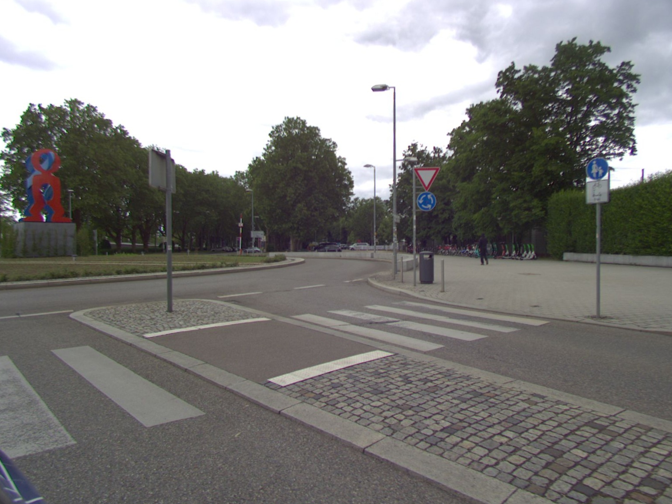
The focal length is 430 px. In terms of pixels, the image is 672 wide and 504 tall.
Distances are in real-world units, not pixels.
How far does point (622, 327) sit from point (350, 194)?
66.0 m

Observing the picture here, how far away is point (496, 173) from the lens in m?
35.1

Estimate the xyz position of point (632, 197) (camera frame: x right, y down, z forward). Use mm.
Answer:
(14265, -2568, 20624)

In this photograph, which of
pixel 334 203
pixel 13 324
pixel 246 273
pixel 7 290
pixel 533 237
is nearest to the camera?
pixel 13 324

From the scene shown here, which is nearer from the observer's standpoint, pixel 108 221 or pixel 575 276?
pixel 575 276

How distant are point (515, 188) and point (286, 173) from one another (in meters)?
39.0

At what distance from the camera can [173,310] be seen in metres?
9.85

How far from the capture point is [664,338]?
6.48 meters

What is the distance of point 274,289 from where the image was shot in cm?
1468

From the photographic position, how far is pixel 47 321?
29.5 feet

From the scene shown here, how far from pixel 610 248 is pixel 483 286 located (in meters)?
13.4

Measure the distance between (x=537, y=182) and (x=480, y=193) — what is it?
8256 mm

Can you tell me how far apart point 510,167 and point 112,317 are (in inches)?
1153

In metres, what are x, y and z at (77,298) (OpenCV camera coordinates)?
(-7.34, 1.29, 12.44)

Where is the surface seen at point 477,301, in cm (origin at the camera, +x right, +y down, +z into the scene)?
(349, 119, 1063)

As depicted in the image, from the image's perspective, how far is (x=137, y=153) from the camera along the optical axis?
78.9m

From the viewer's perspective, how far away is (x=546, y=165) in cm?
2855

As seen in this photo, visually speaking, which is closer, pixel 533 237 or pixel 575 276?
pixel 575 276

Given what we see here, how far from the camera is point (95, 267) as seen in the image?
70.3ft

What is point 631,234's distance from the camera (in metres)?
20.7

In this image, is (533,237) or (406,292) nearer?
(406,292)

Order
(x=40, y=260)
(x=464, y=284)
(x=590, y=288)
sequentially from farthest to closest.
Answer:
(x=40, y=260) → (x=464, y=284) → (x=590, y=288)

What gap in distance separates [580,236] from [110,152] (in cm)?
6247
